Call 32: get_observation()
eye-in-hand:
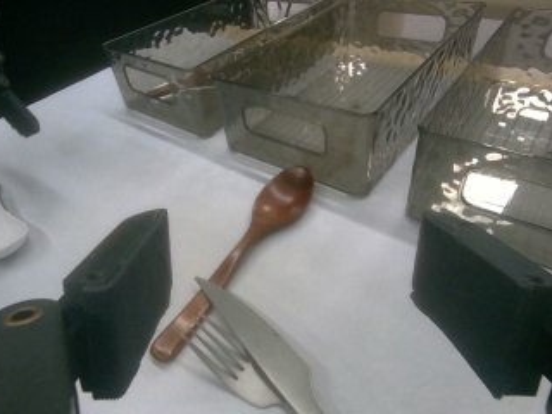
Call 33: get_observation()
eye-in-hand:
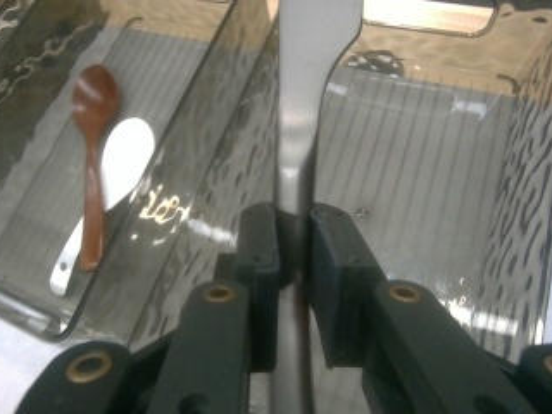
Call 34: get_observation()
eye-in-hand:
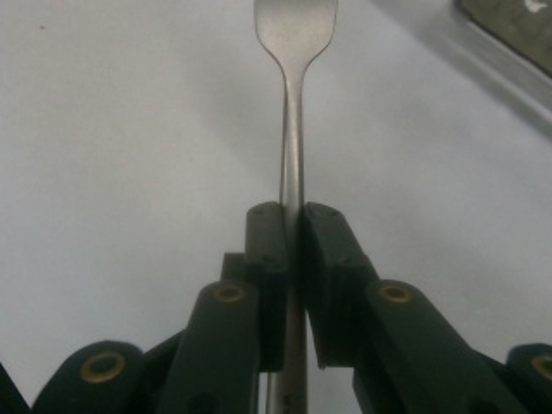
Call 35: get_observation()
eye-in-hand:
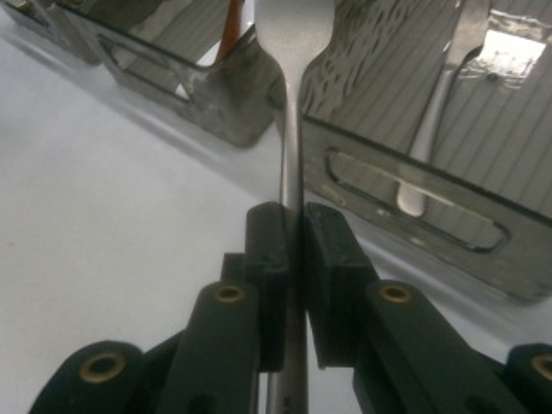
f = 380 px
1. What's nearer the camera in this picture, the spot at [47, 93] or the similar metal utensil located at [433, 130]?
the similar metal utensil located at [433, 130]
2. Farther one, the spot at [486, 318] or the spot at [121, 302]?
the spot at [121, 302]
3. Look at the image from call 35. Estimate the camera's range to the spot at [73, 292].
approximately 23.5 cm
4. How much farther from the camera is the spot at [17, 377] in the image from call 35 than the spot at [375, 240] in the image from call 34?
5.5 cm
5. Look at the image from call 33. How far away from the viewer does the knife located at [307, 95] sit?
approximately 9.4 cm
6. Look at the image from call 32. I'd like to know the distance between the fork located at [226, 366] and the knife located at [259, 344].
approximately 2.3 cm
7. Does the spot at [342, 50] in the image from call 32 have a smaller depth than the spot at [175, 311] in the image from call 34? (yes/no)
no
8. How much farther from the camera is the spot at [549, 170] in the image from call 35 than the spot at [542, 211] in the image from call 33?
5.2 cm
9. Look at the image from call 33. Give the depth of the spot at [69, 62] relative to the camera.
approximately 30.9 cm
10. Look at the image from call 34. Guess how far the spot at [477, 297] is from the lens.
approximately 15.4 cm
